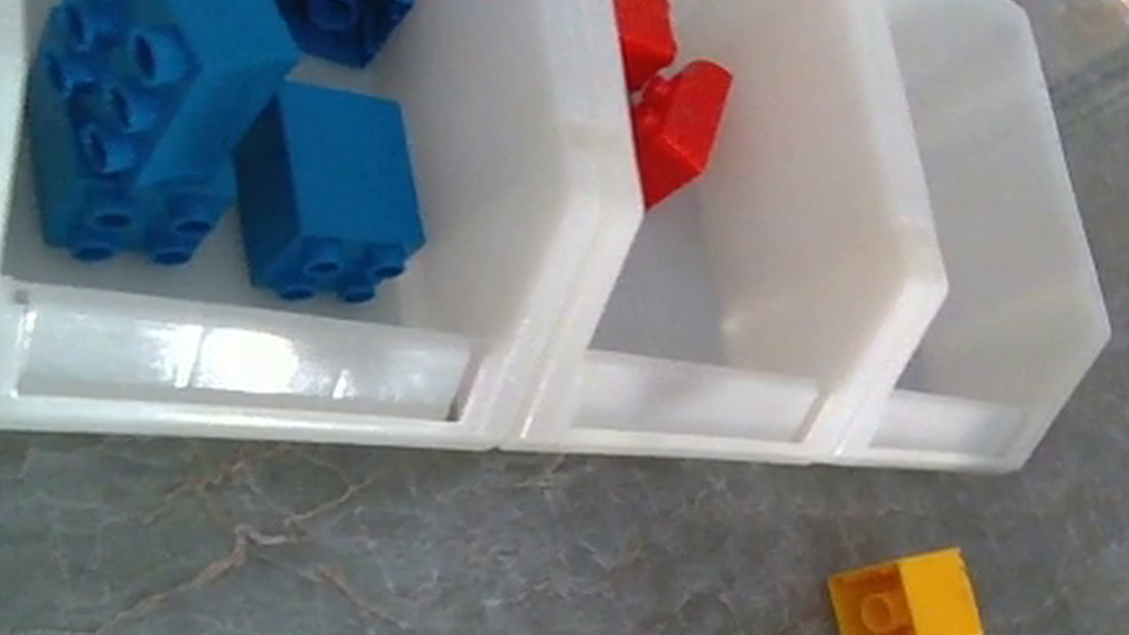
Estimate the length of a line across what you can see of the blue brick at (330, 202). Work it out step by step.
Actual size ≈ 4.7 cm
Edge pixels: (330, 89), (330, 290)
Size in pixels = 290 - 89 = 201 px
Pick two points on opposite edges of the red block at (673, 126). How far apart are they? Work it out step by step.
Actual size ≈ 4.8 cm
Edge pixels: (650, 208), (692, 63)
Size in pixels = √((692 - 650)² + (208 - 63)²) = 151 px
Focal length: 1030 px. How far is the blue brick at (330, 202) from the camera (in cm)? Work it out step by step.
Depth = focal length · actual size / size in pixels = 1030 · 4.7 / 201 = 24.1 cm
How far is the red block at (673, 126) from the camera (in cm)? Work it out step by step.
Depth = focal length · actual size / size in pixels = 1030 · 4.8 / 151 = 32.7 cm
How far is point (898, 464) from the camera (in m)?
0.35
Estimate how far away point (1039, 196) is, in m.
0.39
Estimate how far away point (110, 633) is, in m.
0.21
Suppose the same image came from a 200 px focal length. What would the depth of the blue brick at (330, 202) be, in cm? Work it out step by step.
Depth = focal length · actual size / size in pixels = 200 · 4.7 / 201 = 4.7 cm
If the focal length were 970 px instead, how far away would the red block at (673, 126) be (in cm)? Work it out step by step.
Depth = focal length · actual size / size in pixels = 970 · 4.8 / 151 = 30.8 cm
